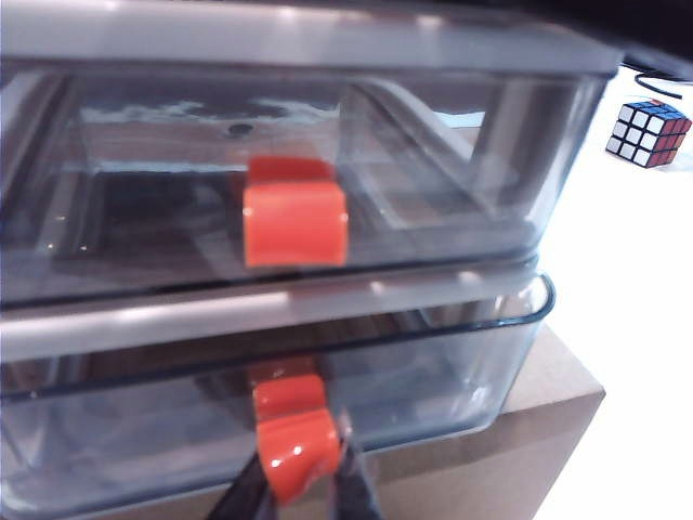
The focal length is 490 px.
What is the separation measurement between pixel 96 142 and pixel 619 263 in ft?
1.404

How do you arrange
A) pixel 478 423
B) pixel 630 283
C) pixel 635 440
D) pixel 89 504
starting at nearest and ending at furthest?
pixel 89 504
pixel 478 423
pixel 635 440
pixel 630 283

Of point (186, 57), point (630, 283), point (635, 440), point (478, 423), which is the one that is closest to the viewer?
point (186, 57)

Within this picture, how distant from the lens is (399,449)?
13.9 cm

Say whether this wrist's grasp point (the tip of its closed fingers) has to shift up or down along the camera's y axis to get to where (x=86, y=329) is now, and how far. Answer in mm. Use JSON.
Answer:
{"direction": "up", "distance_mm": 26}

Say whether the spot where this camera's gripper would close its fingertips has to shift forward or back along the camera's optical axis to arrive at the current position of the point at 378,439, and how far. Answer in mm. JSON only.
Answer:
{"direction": "forward", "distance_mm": 37}

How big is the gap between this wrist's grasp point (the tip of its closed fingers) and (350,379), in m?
0.025

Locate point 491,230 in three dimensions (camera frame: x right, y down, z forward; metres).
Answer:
(0.029, -0.007, 0.104)

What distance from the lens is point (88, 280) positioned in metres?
0.084

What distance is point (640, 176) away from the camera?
59.0 cm

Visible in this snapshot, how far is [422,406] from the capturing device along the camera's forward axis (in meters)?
0.132

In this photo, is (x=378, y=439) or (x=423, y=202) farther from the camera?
(x=378, y=439)

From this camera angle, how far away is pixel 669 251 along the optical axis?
17.31 inches

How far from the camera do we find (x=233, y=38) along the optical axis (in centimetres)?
6.8

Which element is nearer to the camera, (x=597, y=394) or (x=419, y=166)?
(x=419, y=166)

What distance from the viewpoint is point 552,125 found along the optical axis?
0.306ft

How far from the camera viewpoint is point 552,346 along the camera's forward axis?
0.587 feet

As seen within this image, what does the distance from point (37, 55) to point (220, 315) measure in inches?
1.85

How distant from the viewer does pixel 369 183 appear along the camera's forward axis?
90 millimetres

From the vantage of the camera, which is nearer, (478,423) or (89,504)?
(89,504)

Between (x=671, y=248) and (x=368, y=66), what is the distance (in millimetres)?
467

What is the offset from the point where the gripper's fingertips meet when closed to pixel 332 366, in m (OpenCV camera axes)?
(0.004, -0.014, 0.017)

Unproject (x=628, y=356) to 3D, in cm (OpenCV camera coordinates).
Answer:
(17.5, 6.1, 31.7)

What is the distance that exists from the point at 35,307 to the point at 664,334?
37.3 cm

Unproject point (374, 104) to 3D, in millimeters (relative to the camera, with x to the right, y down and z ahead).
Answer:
(3, -26, 82)

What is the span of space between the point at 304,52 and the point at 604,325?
33.3 cm

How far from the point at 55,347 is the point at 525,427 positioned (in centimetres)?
13.5
